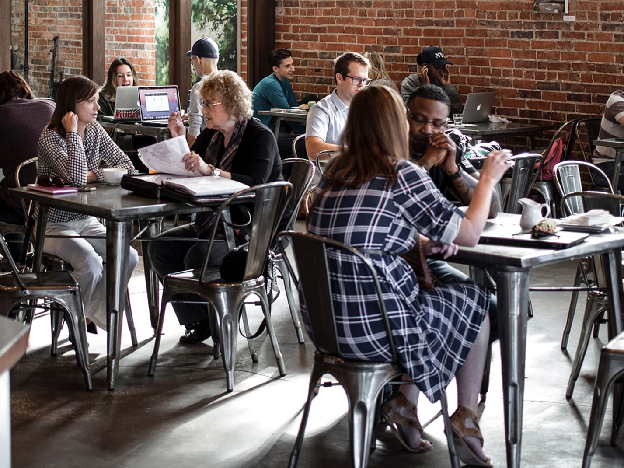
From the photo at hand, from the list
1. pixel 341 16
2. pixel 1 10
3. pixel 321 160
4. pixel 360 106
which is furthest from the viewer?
pixel 341 16

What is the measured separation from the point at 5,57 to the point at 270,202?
4.57m

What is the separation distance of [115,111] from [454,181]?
15.1ft

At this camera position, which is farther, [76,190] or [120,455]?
[76,190]

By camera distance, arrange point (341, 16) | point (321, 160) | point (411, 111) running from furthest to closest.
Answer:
1. point (341, 16)
2. point (321, 160)
3. point (411, 111)

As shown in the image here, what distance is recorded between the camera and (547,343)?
4.64m

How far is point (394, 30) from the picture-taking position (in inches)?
346

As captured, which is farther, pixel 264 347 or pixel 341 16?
pixel 341 16

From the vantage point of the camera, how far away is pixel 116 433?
3461 millimetres

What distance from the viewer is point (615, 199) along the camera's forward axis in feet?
12.4

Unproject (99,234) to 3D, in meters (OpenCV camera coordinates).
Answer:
(-0.94, 0.00, 4.46)

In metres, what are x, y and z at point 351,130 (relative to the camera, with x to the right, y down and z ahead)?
(0.12, -0.31, 2.98)

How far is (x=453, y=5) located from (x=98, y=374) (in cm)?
528

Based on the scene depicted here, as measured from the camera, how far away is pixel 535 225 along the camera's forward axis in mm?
3209

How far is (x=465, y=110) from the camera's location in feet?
24.1

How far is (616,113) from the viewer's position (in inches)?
262

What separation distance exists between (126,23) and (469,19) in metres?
2.91

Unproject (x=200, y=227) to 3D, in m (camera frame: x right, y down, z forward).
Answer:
(-0.48, -0.03, 4.37)

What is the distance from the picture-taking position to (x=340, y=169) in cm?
296

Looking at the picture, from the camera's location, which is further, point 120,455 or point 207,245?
point 207,245

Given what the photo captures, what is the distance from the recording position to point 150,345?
4546mm

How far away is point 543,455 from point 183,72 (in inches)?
253

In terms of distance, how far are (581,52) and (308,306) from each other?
205 inches
